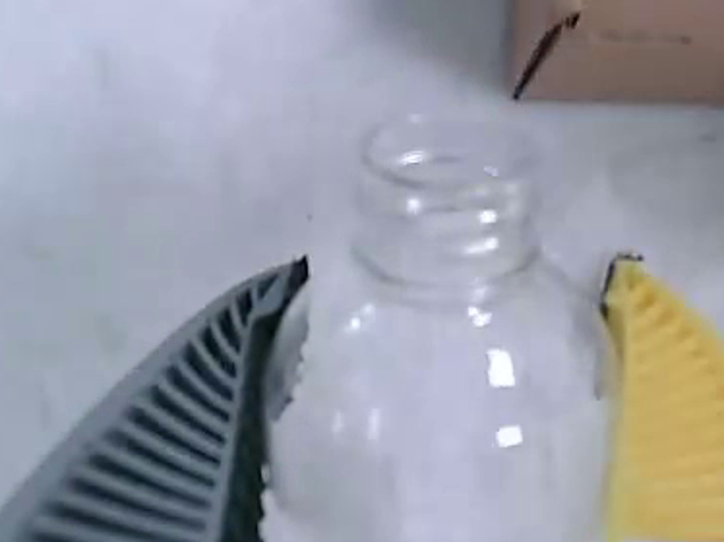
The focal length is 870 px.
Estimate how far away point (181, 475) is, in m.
0.090
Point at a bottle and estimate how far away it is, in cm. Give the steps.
Pixel: (438, 403)
Endpoints: (271, 367), (608, 367)
Size in pixels = 608 - 271 = 337 px
Actual size ≈ 4.3 cm
Depth = focal length · actual size / size in pixels = 870 · 4.3 / 337 = 11.1 cm
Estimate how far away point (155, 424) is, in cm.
9.5
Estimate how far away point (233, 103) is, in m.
0.193
